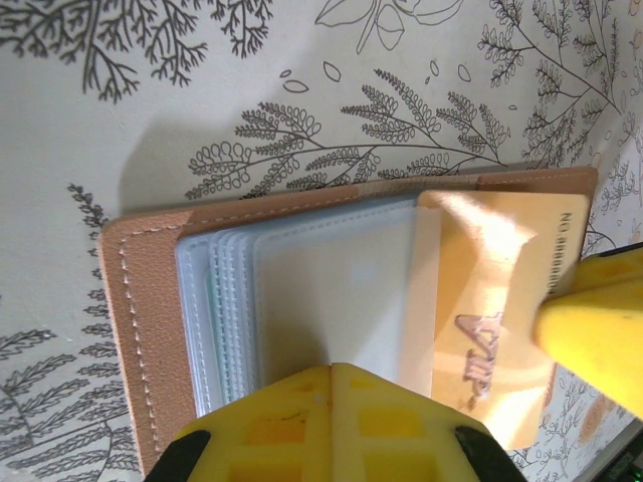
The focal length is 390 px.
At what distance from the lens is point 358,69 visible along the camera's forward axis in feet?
0.31

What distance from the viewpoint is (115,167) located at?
0.07m

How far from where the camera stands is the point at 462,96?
0.12 m

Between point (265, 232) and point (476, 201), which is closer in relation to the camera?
point (265, 232)

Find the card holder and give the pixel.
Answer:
[151,300]

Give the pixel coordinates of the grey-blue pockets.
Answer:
[331,270]

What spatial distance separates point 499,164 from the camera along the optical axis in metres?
0.14

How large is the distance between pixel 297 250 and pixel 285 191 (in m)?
0.02

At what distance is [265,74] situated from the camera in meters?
0.08

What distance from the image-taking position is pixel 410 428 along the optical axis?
0.07 metres

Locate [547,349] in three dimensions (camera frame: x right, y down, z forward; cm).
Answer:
(6.8, 3.3, 12.0)

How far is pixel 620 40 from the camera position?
0.536ft

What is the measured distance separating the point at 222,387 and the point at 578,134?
0.17 m

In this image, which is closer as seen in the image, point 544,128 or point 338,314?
point 338,314

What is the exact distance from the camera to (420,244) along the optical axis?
0.339ft

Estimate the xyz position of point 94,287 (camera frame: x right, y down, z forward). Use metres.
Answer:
(-0.043, 0.009, 0.073)

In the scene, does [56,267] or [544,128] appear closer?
[56,267]

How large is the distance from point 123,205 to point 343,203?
5.0cm

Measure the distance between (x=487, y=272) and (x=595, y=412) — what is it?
259 millimetres
